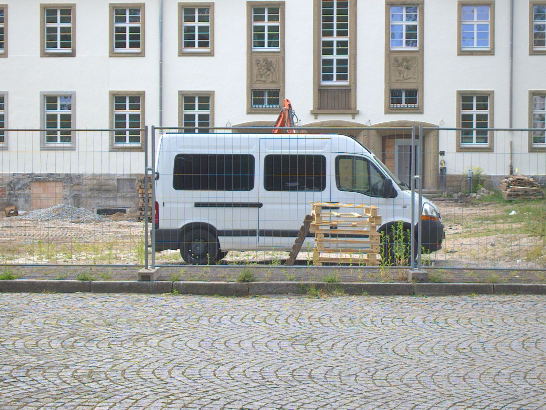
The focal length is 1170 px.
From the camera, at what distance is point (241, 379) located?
27.5 ft

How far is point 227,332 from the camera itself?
34.7 ft

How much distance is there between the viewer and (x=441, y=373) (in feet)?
28.6

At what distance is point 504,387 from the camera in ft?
26.8

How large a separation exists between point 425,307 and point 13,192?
3915 centimetres

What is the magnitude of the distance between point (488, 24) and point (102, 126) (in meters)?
16.8

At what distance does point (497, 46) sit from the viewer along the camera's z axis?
1916 inches

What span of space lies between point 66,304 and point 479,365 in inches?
230

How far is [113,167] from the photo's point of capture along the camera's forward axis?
49.9m

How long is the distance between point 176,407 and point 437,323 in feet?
15.7

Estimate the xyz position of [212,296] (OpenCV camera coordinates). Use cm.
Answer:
(-78, 117, 1509)

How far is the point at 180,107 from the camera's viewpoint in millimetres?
49633

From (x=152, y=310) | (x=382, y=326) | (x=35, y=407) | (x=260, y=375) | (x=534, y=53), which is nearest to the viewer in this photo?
(x=35, y=407)

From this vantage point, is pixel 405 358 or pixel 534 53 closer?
pixel 405 358

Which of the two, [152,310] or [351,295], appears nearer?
[152,310]

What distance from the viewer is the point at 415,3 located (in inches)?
1919

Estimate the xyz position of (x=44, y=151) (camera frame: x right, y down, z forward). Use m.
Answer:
(-9.81, -2.26, 50.13)

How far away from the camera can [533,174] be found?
48.7 meters

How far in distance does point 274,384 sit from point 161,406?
105 centimetres

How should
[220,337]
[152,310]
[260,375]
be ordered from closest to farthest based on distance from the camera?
[260,375], [220,337], [152,310]

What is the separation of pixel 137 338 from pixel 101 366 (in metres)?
1.40

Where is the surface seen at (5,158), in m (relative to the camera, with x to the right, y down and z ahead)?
(-11.51, -1.98, 50.27)

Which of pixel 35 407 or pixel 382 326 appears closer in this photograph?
pixel 35 407
